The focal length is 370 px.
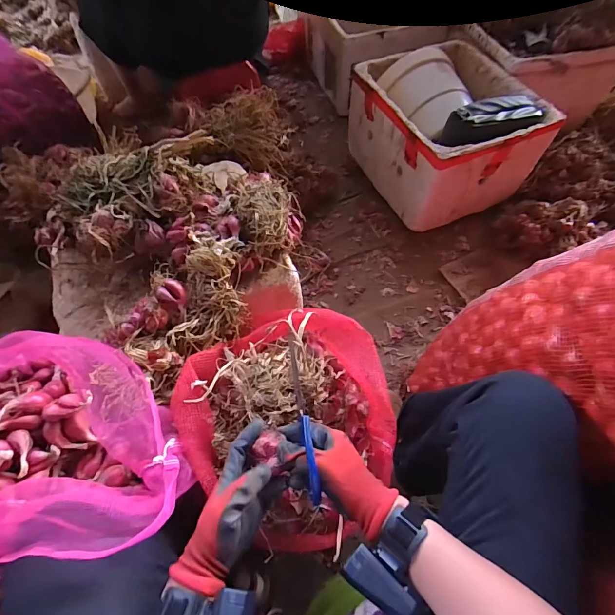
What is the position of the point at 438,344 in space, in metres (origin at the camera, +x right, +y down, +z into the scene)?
(0.306, 0.086, 0.852)

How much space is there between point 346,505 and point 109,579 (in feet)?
0.81

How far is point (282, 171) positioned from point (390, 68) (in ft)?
1.60

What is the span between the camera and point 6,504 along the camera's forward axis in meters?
0.43

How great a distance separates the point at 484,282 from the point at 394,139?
23.36 inches

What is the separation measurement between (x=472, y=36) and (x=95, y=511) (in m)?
1.58

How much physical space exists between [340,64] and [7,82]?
106.5 centimetres

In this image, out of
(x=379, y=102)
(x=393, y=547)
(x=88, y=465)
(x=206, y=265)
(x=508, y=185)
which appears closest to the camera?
(x=393, y=547)

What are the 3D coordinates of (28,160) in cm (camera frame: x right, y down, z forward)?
(-71.6, -37.6, 93.7)

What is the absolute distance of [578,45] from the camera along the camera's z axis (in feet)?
3.63

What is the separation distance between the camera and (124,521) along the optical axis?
1.241ft

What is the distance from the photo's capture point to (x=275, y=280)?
72.7 cm

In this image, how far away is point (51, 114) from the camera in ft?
3.77

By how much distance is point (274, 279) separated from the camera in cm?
72.7

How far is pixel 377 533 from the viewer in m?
0.38

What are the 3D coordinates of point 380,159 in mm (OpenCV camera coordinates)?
(239, -483, 1194)

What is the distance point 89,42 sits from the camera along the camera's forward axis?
4.690 ft

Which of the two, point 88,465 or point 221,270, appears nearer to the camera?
point 88,465

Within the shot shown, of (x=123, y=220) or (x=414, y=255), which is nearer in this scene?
(x=123, y=220)

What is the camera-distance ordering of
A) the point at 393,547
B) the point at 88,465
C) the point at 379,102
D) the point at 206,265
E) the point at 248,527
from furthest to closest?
the point at 379,102 > the point at 206,265 > the point at 88,465 > the point at 248,527 > the point at 393,547

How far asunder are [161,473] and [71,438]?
14.5 cm

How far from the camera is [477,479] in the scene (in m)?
0.42

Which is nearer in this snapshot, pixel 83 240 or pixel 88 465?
pixel 88 465
